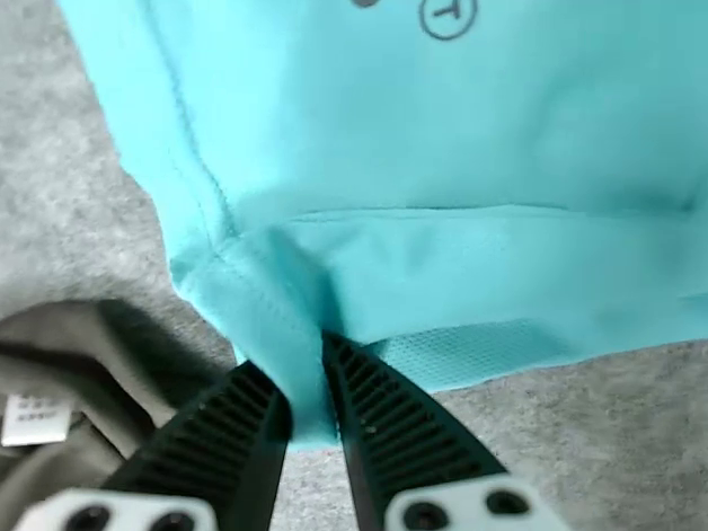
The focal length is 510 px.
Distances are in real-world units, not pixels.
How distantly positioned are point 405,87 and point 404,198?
0.03m

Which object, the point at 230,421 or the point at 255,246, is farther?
the point at 255,246

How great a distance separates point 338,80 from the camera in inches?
4.83

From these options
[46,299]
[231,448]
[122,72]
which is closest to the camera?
[231,448]

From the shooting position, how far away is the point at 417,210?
135mm

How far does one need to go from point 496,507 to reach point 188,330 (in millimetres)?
106

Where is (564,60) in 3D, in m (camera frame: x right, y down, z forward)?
(0.050, -0.049, 0.123)

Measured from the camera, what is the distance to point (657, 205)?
136 mm

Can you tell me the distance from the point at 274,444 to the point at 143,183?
0.07m

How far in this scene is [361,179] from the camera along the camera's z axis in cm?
13.2

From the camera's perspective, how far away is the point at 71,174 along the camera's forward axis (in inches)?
5.28

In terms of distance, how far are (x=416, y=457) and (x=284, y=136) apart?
3.13 inches

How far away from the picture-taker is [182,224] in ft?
0.42

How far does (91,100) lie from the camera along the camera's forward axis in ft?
0.42

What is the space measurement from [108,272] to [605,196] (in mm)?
138

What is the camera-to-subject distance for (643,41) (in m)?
0.12

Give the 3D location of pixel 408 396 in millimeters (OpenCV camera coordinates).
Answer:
(11, 26, 104)

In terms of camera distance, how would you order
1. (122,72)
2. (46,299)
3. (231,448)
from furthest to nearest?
(46,299) → (122,72) → (231,448)

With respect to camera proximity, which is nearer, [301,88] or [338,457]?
[301,88]

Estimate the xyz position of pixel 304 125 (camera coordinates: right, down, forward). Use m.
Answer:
(-0.012, -0.034, 0.125)

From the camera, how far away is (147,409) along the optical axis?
139 mm

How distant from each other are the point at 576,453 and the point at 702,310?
6.6 centimetres
